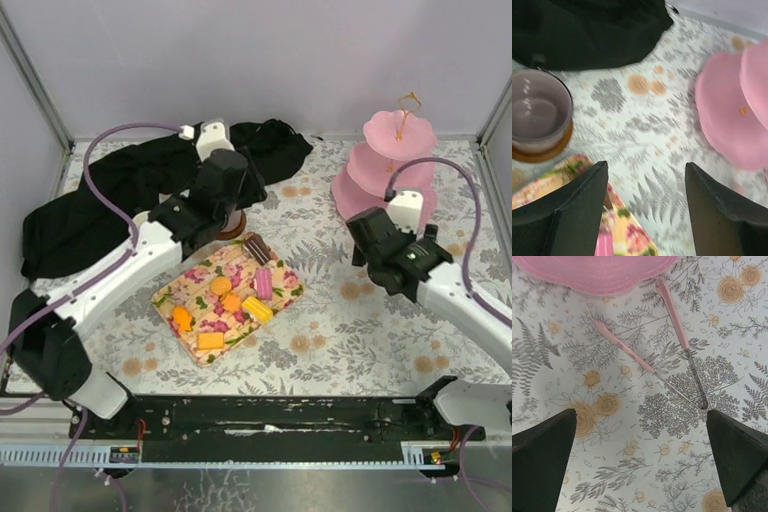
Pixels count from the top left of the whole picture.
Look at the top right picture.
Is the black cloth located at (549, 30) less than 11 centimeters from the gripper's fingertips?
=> no
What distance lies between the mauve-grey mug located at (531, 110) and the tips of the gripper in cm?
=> ~27.2 centimeters
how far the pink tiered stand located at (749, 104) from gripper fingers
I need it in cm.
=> ~29.7 centimeters
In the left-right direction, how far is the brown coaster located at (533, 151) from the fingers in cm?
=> 15.7 centimeters to the left
